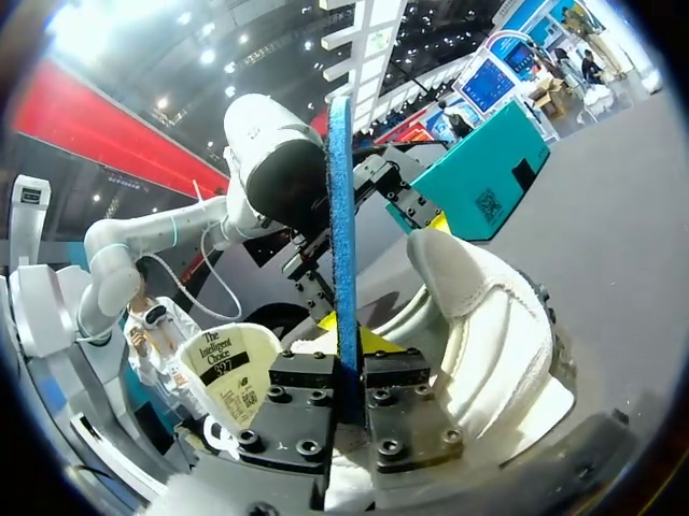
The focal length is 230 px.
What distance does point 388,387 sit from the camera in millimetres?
71

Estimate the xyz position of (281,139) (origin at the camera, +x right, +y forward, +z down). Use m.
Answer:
(-0.046, 0.138, -0.074)

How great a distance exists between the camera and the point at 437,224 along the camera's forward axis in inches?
5.83

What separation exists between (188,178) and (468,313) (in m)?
6.234

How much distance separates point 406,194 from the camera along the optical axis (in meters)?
0.168

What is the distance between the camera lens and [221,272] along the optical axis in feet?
8.380

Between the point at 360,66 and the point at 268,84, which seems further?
the point at 360,66

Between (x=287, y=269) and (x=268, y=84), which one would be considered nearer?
(x=287, y=269)

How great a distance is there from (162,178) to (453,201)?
19.497 ft

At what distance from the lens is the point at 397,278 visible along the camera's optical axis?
20.15 inches

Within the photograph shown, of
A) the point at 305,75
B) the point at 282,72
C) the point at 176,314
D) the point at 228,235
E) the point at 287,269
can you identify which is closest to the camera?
the point at 287,269

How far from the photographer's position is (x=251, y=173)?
136mm

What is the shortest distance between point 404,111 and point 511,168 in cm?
784.3

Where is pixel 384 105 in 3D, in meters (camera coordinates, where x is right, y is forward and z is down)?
(1.156, 6.395, -4.648)

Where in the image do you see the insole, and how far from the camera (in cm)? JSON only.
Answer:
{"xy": [342, 238], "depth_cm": 7.6}

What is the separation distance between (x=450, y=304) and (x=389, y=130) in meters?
7.708

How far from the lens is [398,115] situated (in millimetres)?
6594

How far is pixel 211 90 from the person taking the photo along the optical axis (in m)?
3.439
